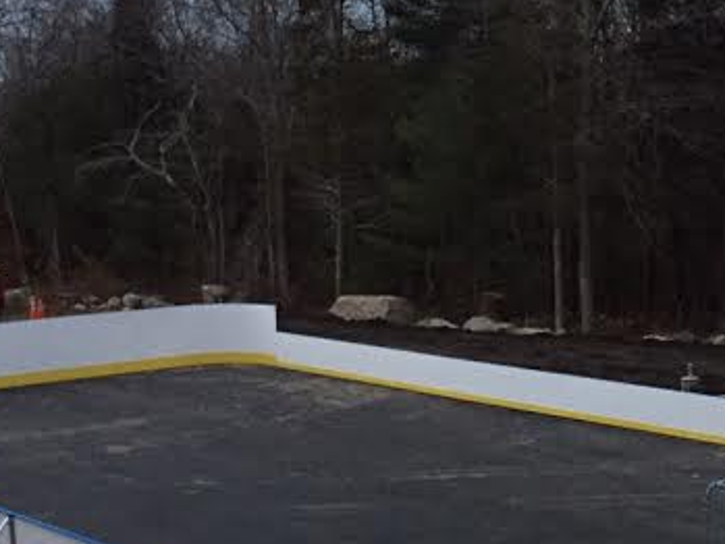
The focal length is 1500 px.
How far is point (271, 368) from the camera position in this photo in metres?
30.5

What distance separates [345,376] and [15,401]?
6.01 m

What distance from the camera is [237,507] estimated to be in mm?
18474

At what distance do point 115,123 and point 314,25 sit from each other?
1085 cm

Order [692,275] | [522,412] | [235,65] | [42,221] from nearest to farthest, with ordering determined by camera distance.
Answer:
[522,412]
[692,275]
[235,65]
[42,221]

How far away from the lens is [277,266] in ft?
147

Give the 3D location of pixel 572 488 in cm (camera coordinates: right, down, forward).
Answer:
(267, 276, 1889)

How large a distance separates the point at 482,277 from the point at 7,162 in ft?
75.7

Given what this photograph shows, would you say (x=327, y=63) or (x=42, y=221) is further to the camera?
(x=42, y=221)

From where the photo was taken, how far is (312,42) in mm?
47822

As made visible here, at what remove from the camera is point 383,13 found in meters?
48.5

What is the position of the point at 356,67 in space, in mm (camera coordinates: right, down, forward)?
(-141, -5974, 44926)

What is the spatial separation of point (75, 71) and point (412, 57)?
612 inches

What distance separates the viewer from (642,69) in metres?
35.4

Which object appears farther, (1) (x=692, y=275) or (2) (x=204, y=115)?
(2) (x=204, y=115)

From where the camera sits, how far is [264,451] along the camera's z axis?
72.4 ft

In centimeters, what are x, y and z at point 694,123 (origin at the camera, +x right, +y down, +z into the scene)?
(795, -356, 3578)

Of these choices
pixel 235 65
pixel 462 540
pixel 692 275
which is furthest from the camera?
pixel 235 65

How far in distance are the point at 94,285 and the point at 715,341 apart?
2385 centimetres

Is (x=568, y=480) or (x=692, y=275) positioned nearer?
(x=568, y=480)

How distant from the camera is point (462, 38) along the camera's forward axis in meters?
43.4

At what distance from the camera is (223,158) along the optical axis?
51.4m

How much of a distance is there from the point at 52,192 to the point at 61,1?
1137 centimetres
